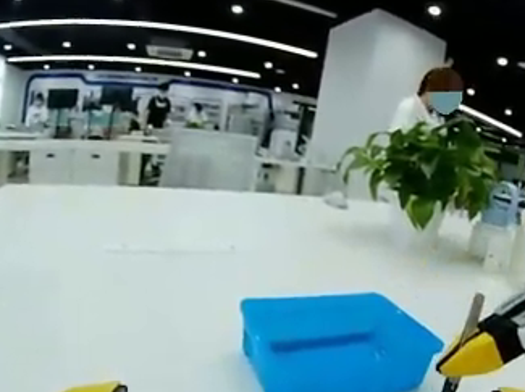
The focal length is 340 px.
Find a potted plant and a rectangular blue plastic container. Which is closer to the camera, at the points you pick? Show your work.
Potted plant: at (440, 170), depth ≈ 72.2 cm
Rectangular blue plastic container: at (323, 354), depth ≈ 34.0 cm
Depths: 34.0 < 72.2
Closer: rectangular blue plastic container
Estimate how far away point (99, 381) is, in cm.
23.1
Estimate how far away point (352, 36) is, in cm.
321.9
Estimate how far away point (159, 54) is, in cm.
426.7
